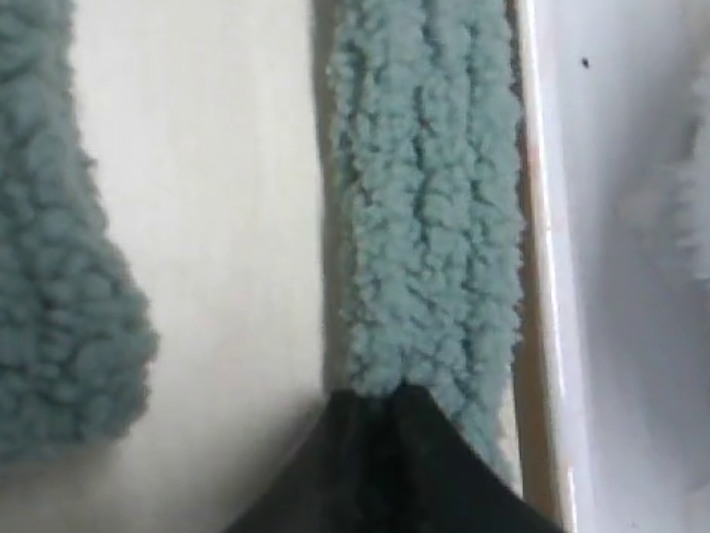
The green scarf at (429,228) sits 12.6 cm from the camera.
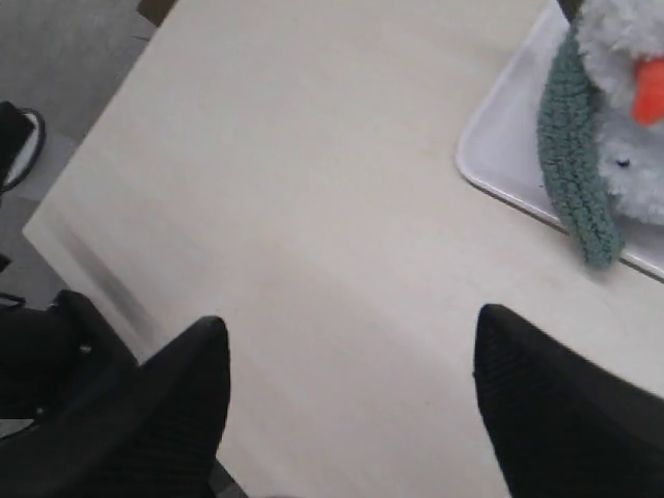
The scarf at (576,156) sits 30.4 cm from the camera.
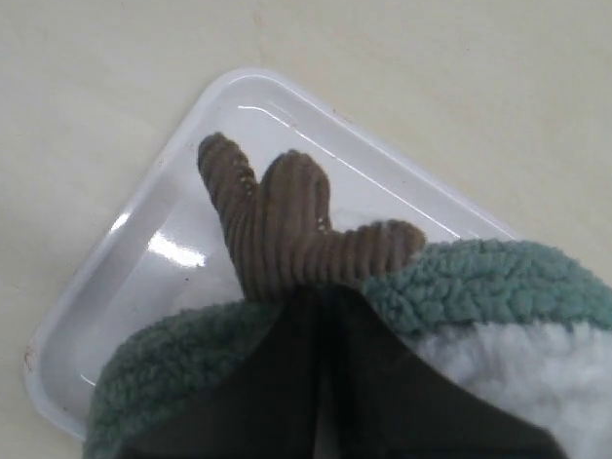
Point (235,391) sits 7.2 cm from the camera.
